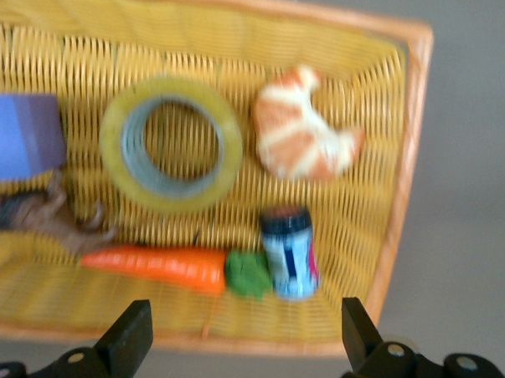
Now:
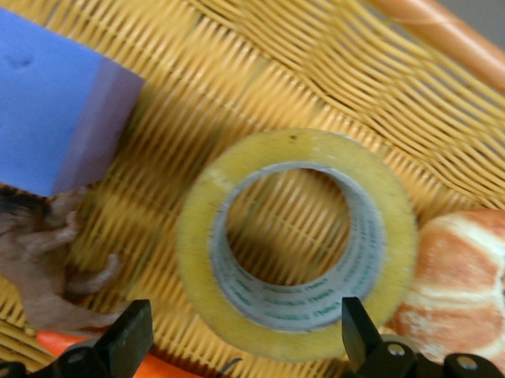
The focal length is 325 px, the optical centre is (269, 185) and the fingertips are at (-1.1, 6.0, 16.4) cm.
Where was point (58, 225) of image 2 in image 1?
[53, 196]
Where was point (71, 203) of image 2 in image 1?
[56, 183]
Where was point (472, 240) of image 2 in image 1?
[272, 97]
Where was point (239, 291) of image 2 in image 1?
[163, 186]
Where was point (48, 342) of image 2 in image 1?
[88, 261]
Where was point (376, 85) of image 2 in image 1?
[175, 31]
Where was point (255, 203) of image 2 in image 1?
[160, 136]
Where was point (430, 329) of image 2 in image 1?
[273, 159]
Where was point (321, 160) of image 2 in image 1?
[154, 95]
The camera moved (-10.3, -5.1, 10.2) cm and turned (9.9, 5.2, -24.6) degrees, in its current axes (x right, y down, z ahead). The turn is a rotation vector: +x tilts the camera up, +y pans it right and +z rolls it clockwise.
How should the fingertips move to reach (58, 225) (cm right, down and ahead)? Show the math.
In image 1: (53, 196)
Lens distortion: small
Without the rotation = (53, 196) rotated by (-9.9, -5.2, 24.6) degrees = (14, 150)
Disparity in y = 150 - 225 = -75 px
Pixels from centre = 150 - 185 = -35 px
Depth = (focal length * move down - pixels from centre * move ahead) / disparity = (325 * (-5.1) - (-35) * 10.2) / (-75) = (-1657.5 - (-357)) / (-75) = -1300.5 / (-75) = 17.3 cm
Right of the camera ~ -11.4 cm
Down from the camera ~ 2.2 cm
Offset = (right, down, depth) - fingertips = (-11.4, 2.2, 17.3) - (-1.1, 6.0, 16.4) = (-10.3, -3.8, 0.9) cm
Between the fingers? no
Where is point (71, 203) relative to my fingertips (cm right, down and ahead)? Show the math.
In image 1: (56, 183)
Lens distortion: small
Without the rotation = (56, 183) rotated by (-9.9, -5.2, 24.6) degrees = (24, 139)
Disparity in y = 139 - 203 = -64 px
Pixels from centre = 139 - 185 = -46 px
Depth = (focal length * move down - pixels from centre * move ahead) / disparity = (325 * (-5.1) - (-46) * 10.2) / (-64) = (-1657.5 - (-469.2)) / (-64) = -1188.3 / (-64) = 18.6 cm
Right of the camera = (x - centre x) * depth / focal length = (71 - 269) * 18.6 / 325 = -11.3 cm
Down from the camera = (y - centre y) * depth / focal length = (203 - 185) * 18.6 / 325 = 1.0 cm
Offset = (right, down, depth) - fingertips = (-11.3, 1.0, 18.6) - (-1.1, 6.0, 16.4) = (-10.2, -5.0, 2.2) cm
Between the fingers? no
